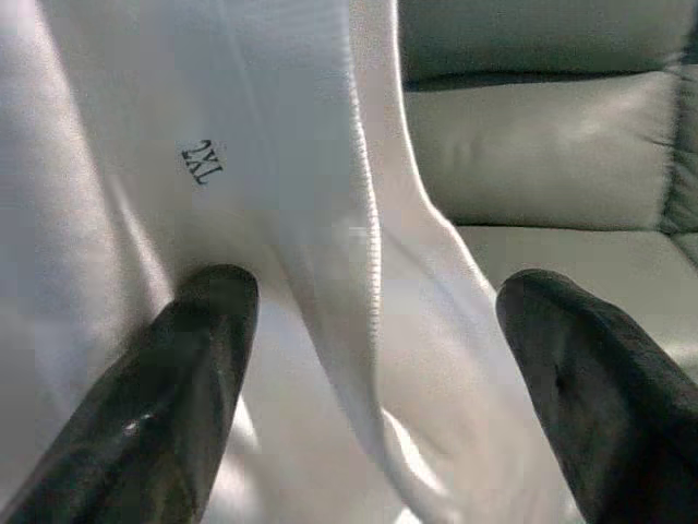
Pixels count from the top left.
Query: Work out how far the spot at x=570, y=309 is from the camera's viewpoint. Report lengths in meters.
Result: 0.079 meters
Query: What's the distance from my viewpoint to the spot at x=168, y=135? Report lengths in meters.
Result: 0.082 meters
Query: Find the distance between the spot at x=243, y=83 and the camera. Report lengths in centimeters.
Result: 7.7 centimeters
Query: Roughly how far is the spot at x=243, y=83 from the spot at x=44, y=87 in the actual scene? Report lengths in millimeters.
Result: 30 millimeters
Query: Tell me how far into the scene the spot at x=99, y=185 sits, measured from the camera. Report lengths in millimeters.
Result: 76 millimeters
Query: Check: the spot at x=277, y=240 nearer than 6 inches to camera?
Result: yes
